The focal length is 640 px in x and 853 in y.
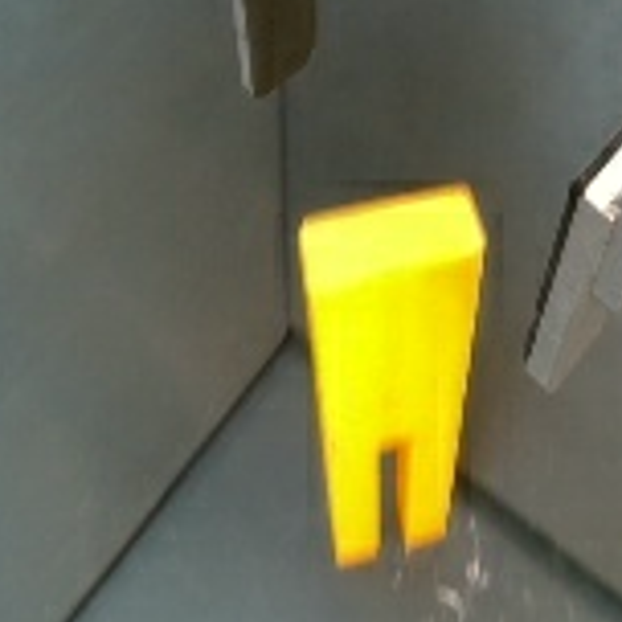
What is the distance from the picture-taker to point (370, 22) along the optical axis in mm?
330

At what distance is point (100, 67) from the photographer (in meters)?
0.306

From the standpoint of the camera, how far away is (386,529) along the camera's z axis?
303mm

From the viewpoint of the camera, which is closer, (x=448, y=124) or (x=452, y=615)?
(x=452, y=615)

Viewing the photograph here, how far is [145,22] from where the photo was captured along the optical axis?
0.317 metres

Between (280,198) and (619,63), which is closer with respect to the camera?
(619,63)

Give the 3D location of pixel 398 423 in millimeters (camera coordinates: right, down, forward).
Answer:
(32, 31, 231)

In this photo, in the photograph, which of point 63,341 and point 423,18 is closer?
point 63,341

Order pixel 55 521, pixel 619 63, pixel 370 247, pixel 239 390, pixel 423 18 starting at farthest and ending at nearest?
1. pixel 239 390
2. pixel 423 18
3. pixel 55 521
4. pixel 619 63
5. pixel 370 247

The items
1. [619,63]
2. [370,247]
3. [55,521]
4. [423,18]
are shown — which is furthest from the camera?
[423,18]

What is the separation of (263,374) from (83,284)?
0.101 m

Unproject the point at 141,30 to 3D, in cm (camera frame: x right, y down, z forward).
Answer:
(-8.2, -10.2, 31.6)

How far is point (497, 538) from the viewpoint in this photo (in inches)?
11.66

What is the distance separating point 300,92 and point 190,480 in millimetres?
165

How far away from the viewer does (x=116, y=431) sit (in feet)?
0.999

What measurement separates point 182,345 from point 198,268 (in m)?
0.031

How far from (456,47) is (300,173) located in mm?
97

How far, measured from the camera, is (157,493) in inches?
12.38

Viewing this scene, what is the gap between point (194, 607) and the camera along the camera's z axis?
29.4cm

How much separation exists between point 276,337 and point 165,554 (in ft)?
0.329

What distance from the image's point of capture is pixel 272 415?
1.115 ft

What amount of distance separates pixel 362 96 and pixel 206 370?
13.3 cm

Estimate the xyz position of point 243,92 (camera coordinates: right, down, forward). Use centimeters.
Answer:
(-3.5, -8.7, 34.5)
